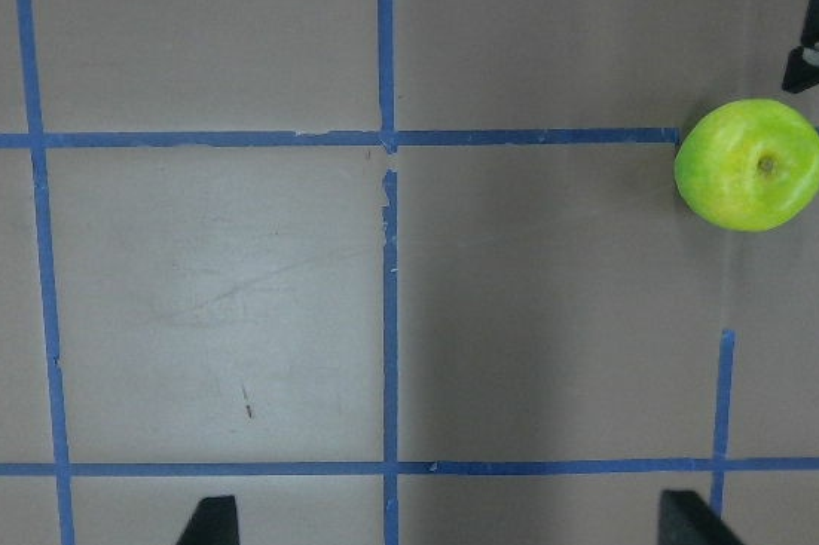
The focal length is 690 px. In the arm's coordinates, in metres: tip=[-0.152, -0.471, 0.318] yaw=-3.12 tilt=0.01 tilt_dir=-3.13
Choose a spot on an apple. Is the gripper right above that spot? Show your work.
Apple: at (751, 162)
Where the gripper would land: (408, 291)
Offset right in the picture: about 0.200 m
Offset up in the picture: about 0.084 m
Picture right, in the arm's axes = (cos(yaw), sin(yaw)) = (cos(-3.12), sin(-3.12)) = (-1.000, -0.022)
Picture up, in the arm's axes = (-sin(yaw), cos(yaw)) = (0.022, -1.000)
Move = offset right * picture right + offset up * picture up = 0.200 * (-1.000, -0.022) + 0.084 * (0.022, -1.000) = (-0.198, -0.088) m
Goal = tip + move = (-0.152, -0.471) + (-0.198, -0.088) = (-0.350, -0.559) m
Distance to move = sqrt((-0.198)^2 + (-0.088)^2) = 0.217 m
Lined up (within 0.02 m)? 0.217 >= 0.02, so no
